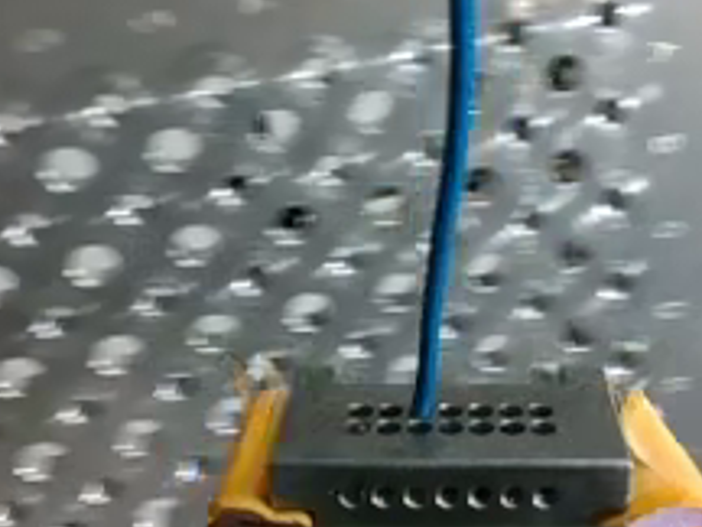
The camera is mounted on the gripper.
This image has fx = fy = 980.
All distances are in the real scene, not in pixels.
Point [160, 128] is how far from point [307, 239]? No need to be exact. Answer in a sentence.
I'd say 4 centimetres.
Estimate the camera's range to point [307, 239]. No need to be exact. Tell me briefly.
Around 21 centimetres.
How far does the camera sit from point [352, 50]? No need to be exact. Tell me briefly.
About 20 centimetres from the camera.
